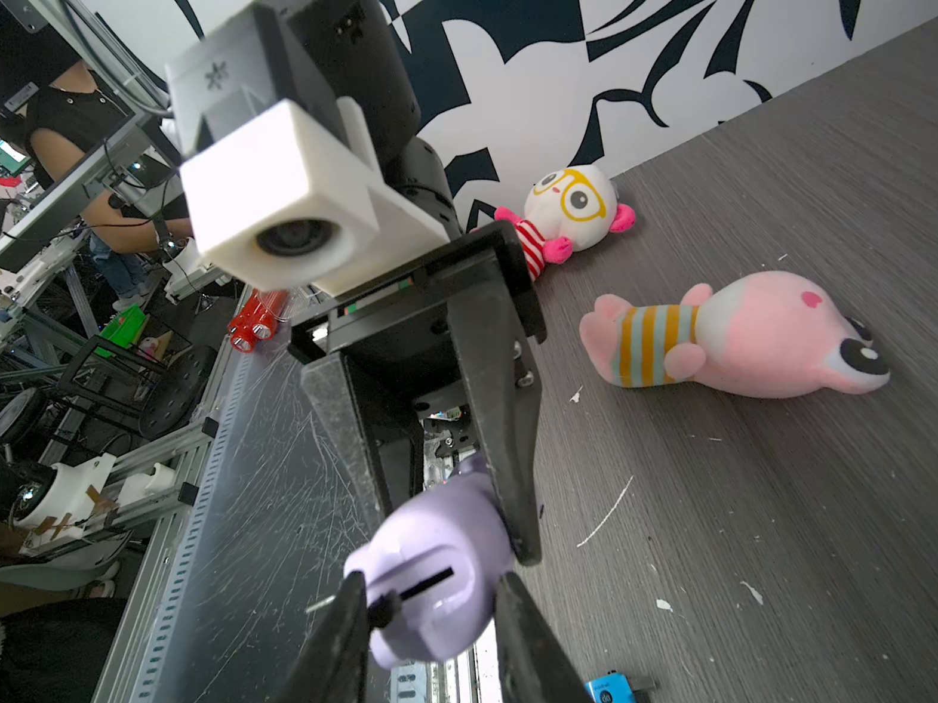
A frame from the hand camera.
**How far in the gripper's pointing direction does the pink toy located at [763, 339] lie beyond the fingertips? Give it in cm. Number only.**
21.3

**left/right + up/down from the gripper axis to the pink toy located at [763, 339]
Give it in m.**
0.238 right, 0.032 down

